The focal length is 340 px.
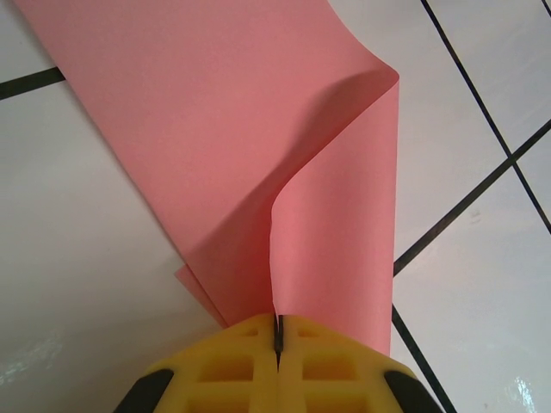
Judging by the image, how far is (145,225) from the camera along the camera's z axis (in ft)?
0.292

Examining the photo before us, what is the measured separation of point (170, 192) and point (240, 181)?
0.81 inches

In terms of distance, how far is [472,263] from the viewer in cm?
13.5

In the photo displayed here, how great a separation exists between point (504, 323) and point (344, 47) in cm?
12.6

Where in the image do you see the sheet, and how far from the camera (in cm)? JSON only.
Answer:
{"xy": [284, 172], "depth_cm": 10.7}

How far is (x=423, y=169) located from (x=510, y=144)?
61 millimetres

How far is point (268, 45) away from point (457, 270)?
0.109 meters

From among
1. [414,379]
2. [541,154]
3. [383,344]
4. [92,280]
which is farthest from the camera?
[541,154]

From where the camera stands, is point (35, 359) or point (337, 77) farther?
point (337, 77)

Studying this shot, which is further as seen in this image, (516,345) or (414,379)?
(516,345)

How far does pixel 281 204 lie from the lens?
0.105 m

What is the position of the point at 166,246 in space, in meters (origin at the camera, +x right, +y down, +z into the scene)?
(-0.028, 0.010, 0.090)

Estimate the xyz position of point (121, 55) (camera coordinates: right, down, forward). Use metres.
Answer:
(-0.043, -0.043, 0.094)

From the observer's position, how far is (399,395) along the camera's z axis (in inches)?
2.23

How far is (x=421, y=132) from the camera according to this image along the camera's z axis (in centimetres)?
13.7

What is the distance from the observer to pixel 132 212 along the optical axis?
0.290 ft

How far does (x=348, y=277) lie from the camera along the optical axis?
0.352 ft

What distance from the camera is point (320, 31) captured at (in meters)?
0.125
